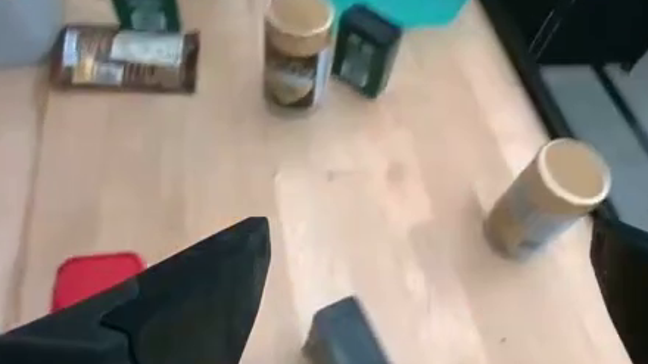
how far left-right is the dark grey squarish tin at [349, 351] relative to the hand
left by 3.3 cm
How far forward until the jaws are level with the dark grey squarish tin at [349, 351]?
12.7 cm
